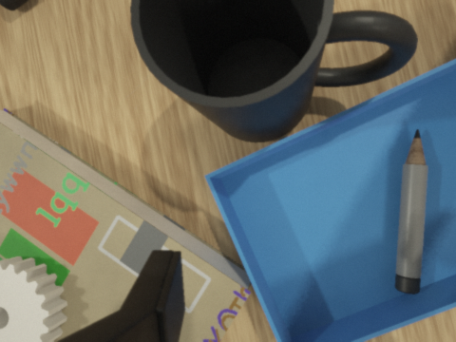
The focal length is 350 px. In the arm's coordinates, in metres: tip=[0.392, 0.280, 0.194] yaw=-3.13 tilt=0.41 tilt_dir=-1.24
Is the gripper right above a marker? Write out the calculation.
Marker: pixel (411, 219)
Spot straight below the gripper: (326, 234)
Error right in the picture ≈ 0.042 m
Error up in the picture ≈ 0.010 m
Picture right, in the arm's axes = (cos(yaw), sin(yaw)) = (cos(-3.13), sin(-3.13)) = (-1.000, -0.012)
Picture up, in the arm's axes = (-sin(yaw), cos(yaw)) = (0.012, -1.000)
Move = error right * picture right + error up * picture up = 0.042 * (-1.000, -0.012) + 0.010 * (0.012, -1.000) = (-0.042, -0.011) m
Goal = tip + move = (0.392, 0.280) + (-0.042, -0.011) = (0.350, 0.269) m
Length of the move = sqrt((-0.042)^2 + (-0.011)^2) = 0.043 m
Lined up (within 0.02 m)? 0.043 >= 0.02, so no
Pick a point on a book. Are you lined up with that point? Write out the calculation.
Book: pixel (59, 226)
Spot straight below the gripper: (326, 234)
Error right in the picture ≈ -0.147 m
Error up in the picture ≈ 0.006 m
Picture right, in the arm's axes = (cos(yaw), sin(yaw)) = (cos(-3.13), sin(-3.13)) = (-1.000, -0.012)
Picture up, in the arm's axes = (-sin(yaw), cos(yaw)) = (0.012, -1.000)
Move = error right * picture right + error up * picture up = -0.147 * (-1.000, -0.012) + 0.006 * (0.012, -1.000) = (0.147, -0.004) m
Goal = tip + move = (0.392, 0.280) + (0.147, -0.004) = (0.539, 0.276) m
Length of the move = sqrt(0.147^2 + (-0.004)^2) = 0.147 m
Lined up (within 0.02 m)? 0.147 >= 0.02, so no
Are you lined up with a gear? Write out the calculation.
Gear: pixel (14, 294)
Spot straight below the gripper: (326, 234)
Error right in the picture ≈ -0.161 m
Error up in the picture ≈ -0.027 m
Picture right, in the arm's axes = (cos(yaw), sin(yaw)) = (cos(-3.13), sin(-3.13)) = (-1.000, -0.012)
Picture up, in the arm's axes = (-sin(yaw), cos(yaw)) = (0.012, -1.000)
Move = error right * picture right + error up * picture up = -0.161 * (-1.000, -0.012) + (-0.027) * (0.012, -1.000) = (0.161, 0.029) m
Goal = tip + move = (0.392, 0.280) + (0.161, 0.029) = (0.553, 0.309) m
Length of the move = sqrt(0.161^2 + 0.029^2) = 0.164 m
Lined up (within 0.02 m)? 0.164 >= 0.02, so no
